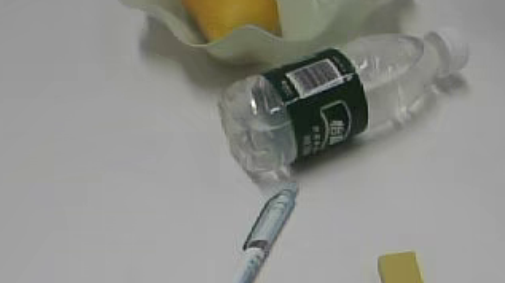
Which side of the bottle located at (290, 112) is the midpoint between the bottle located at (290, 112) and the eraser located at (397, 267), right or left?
right
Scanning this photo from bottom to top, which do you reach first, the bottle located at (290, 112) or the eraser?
the eraser
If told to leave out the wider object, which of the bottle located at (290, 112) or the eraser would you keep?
the eraser
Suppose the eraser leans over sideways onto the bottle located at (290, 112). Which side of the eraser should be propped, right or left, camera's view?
left
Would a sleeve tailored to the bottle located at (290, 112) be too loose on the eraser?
yes
